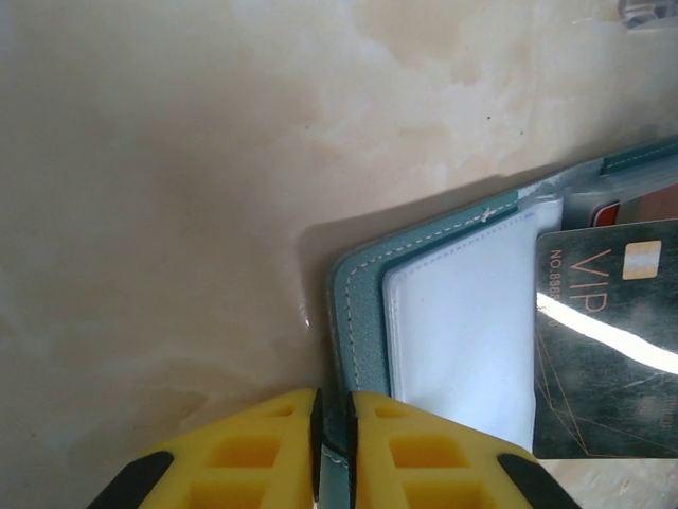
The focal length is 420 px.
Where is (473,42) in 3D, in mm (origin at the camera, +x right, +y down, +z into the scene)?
(31, -47, 90)

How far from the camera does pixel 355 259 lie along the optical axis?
0.282ft

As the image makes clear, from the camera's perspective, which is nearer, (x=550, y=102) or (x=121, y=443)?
(x=121, y=443)

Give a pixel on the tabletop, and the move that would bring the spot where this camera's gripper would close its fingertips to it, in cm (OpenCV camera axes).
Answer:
(160, 212), offset (-2.9, -4.2, -2.6)

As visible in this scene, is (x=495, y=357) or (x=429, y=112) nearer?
(x=429, y=112)

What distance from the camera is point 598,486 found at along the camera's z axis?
237 mm

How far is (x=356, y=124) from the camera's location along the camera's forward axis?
0.082 m

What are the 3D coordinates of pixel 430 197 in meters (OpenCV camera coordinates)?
(0.023, -0.014, 0.098)

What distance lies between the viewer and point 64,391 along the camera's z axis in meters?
0.068

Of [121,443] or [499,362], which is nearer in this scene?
[121,443]

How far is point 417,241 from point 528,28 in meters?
0.057

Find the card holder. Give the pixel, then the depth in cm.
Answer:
(359, 308), 8.9 cm

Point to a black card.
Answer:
[604, 351]

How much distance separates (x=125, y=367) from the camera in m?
0.073

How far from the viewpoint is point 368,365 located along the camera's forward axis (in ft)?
0.308

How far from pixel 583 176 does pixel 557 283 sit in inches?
1.35

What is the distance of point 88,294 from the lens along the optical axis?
6.6cm

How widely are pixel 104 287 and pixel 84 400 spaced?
2.1cm

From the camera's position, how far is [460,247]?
0.323 ft

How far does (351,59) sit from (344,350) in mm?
58
